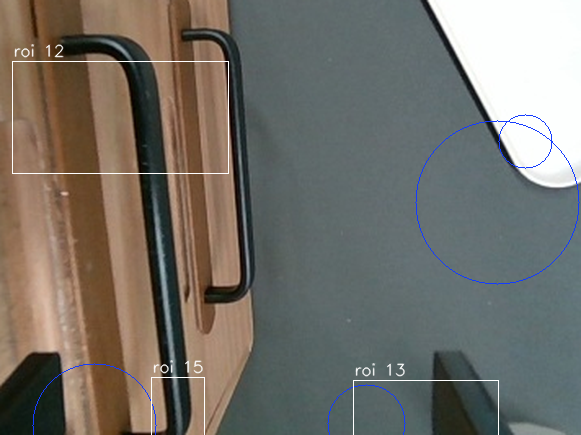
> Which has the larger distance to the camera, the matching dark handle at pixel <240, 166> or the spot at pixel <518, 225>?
Ranking the matching dark handle at pixel <240, 166> and the spot at pixel <518, 225> by depth, the farther comes out as the spot at pixel <518, 225>.
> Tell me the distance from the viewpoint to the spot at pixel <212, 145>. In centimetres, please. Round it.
The photo places the spot at pixel <212, 145> at a depth of 41cm.
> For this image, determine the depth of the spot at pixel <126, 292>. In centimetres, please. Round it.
The spot at pixel <126, 292> has a depth from the camera of 26cm.
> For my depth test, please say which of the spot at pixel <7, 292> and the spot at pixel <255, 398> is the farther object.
In terms of distance to the camera, between the spot at pixel <7, 292> and the spot at pixel <255, 398> the larger belongs to the spot at pixel <255, 398>.
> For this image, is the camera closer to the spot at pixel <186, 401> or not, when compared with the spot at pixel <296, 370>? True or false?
true
